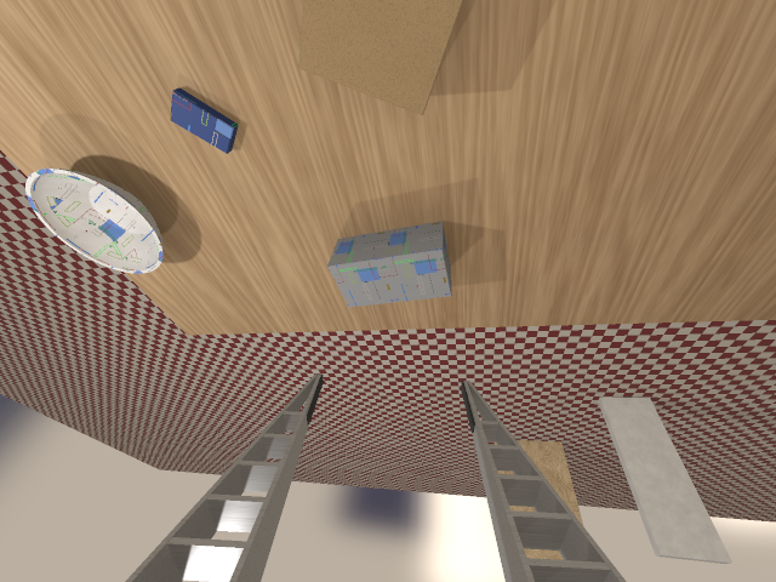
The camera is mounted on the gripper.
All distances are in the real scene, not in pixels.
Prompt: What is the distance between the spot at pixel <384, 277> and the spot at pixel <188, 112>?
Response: 0.234 m

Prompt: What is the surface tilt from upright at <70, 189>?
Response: 46 degrees

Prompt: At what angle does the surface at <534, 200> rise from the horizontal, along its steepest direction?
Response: 0 degrees

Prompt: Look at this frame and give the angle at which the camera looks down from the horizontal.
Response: 45 degrees

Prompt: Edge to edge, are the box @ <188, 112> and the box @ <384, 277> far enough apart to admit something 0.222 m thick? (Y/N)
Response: N

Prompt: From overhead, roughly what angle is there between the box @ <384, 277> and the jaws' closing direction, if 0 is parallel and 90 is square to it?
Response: 17 degrees

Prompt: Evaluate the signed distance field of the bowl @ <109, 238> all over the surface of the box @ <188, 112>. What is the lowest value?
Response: 0.100 m

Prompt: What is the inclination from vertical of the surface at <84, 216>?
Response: 46 degrees

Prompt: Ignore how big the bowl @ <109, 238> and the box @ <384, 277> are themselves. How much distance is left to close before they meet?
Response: 0.197 m

